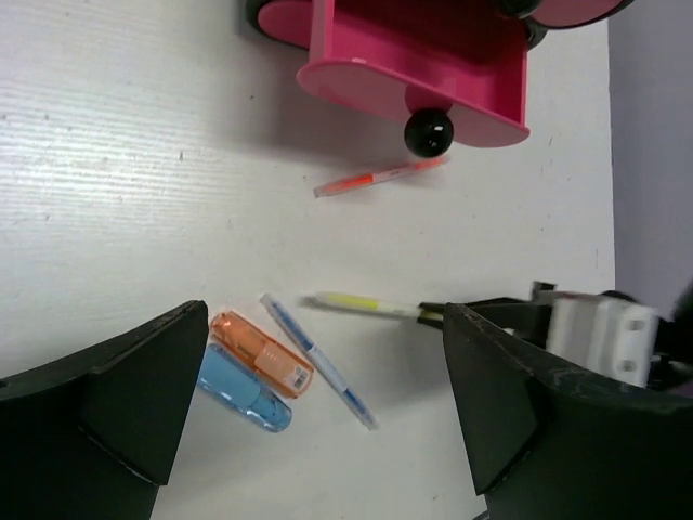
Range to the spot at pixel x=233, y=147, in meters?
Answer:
It's roughly 0.29 meters from the lens.
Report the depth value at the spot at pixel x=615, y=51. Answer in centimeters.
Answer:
It's roughly 63 centimeters from the lens.
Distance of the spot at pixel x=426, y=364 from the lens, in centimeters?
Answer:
Around 40 centimeters.
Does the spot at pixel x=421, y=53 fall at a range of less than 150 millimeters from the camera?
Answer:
no
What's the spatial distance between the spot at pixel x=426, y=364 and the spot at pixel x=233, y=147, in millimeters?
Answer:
I get 255 millimeters.
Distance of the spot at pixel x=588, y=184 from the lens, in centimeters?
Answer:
It's 57 centimeters away.
